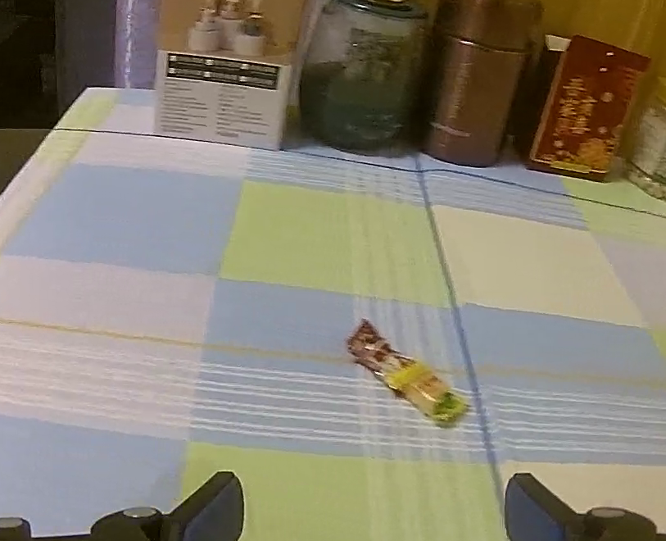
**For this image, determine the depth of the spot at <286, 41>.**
Approx. 0.554 m.

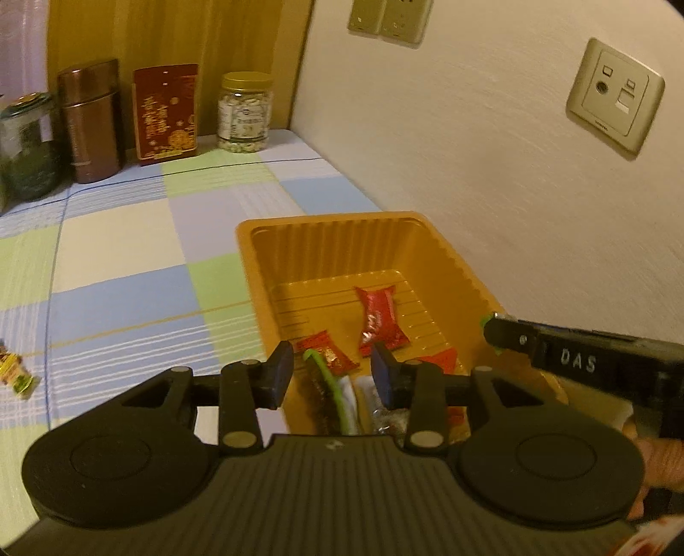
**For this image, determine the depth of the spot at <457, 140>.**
Approx. 0.344 m.

